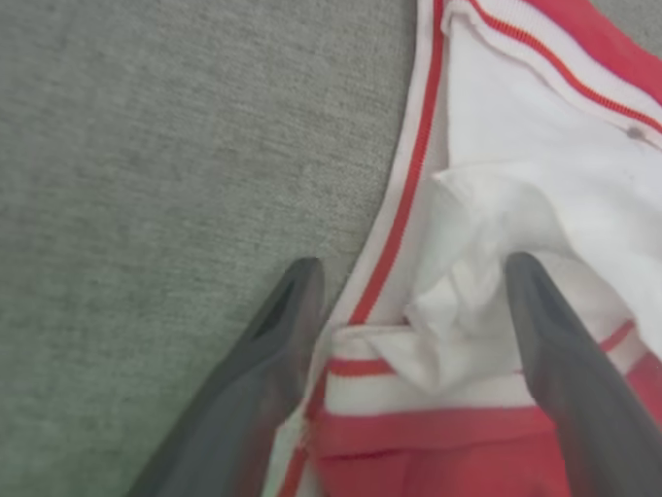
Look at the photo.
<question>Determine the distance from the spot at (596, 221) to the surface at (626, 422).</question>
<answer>66 millimeters.</answer>
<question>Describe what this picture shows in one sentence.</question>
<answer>A red and white garment with striped trim lies crumpled on a grey fabric-like surface, with two dark gripper fingers reaching in from the bottom.</answer>
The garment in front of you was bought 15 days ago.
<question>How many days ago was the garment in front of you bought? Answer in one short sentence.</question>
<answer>It was bought 15 days ago.</answer>
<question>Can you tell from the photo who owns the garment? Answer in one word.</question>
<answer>No</answer>
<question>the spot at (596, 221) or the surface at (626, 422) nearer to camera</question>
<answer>The surface at (626, 422).</answer>
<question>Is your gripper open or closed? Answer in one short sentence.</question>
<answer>My gripper is open.</answer>
